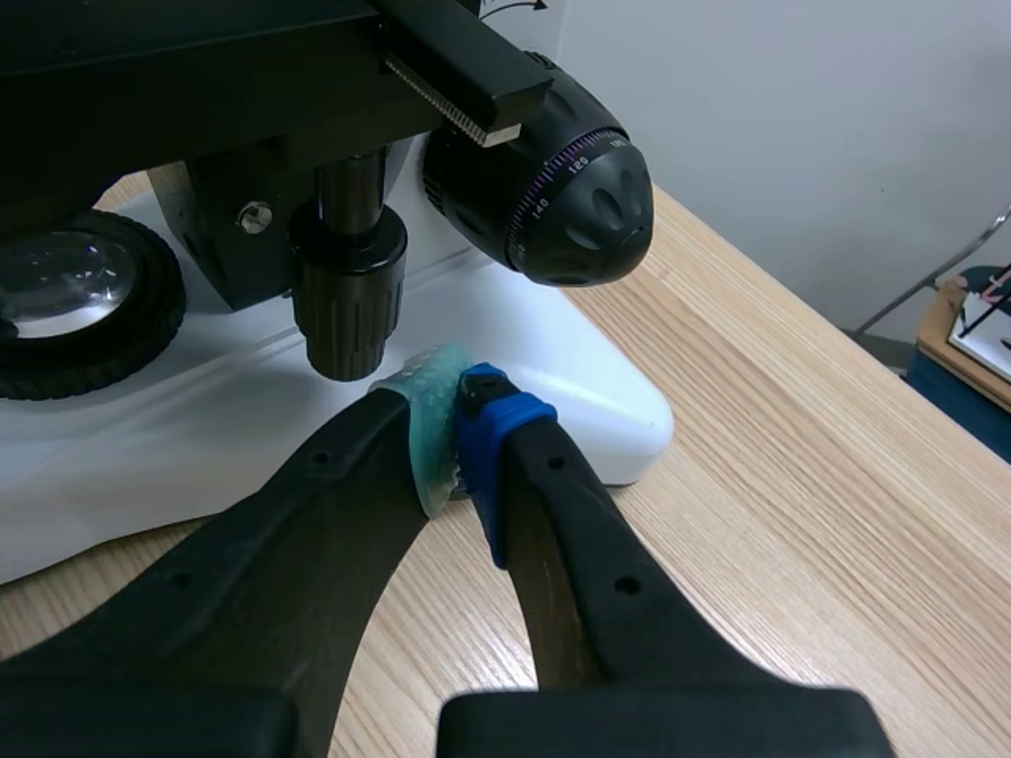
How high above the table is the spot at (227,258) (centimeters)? Roughly 9.8 cm.
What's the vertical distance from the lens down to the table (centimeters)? Roughly 23.0 cm.
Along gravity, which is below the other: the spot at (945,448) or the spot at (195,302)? The spot at (945,448).
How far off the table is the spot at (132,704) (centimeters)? Roughly 17.4 cm.
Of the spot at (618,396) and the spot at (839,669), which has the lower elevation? The spot at (839,669).
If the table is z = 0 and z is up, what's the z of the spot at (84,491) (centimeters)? Roughly 5.1 cm.
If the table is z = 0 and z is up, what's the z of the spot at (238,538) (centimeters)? Roughly 15.6 cm.
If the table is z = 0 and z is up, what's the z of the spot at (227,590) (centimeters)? Roughly 16.0 cm.
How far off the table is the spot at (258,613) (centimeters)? Roughly 15.6 cm.
